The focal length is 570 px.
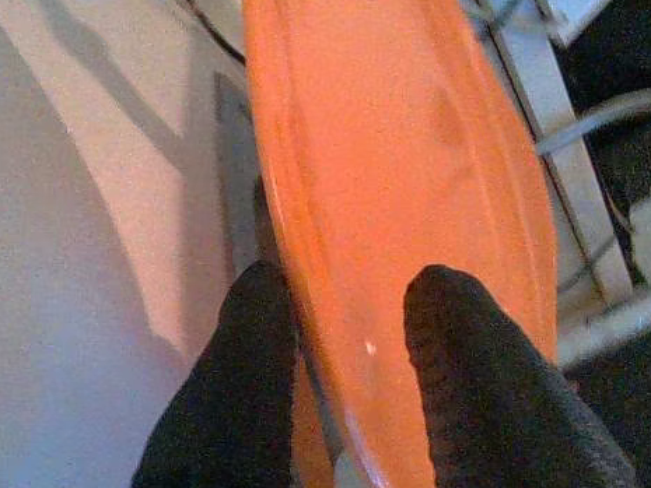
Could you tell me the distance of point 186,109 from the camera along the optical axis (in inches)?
12.91

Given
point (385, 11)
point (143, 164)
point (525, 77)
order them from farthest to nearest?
point (525, 77) → point (143, 164) → point (385, 11)

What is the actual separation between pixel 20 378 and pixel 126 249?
0.255ft

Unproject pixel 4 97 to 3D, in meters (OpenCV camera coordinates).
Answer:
(-0.109, -0.050, 0.190)

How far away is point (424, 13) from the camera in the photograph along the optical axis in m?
0.235

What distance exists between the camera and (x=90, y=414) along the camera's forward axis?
0.150 meters

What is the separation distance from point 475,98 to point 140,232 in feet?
0.500

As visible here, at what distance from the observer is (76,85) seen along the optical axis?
0.774ft

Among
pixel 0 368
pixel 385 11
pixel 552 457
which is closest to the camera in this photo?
pixel 552 457

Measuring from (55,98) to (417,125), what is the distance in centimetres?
13.9

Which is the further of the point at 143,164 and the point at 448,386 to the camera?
the point at 143,164

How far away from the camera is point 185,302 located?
0.737ft

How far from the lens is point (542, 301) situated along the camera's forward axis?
0.845 ft

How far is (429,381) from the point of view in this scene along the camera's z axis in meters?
0.088

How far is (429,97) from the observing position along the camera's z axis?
0.736 ft

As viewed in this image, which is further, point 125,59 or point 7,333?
point 125,59

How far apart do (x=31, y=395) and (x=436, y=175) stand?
0.150 metres

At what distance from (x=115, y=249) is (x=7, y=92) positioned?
65mm

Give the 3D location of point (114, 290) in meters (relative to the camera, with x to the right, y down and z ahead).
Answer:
(-0.071, 0.016, 0.189)

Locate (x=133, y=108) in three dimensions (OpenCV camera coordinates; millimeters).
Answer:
(-92, -65, 270)

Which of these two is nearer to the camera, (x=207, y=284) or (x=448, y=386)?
(x=448, y=386)

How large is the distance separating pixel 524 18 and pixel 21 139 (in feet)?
1.402

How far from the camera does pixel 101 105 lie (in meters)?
0.245
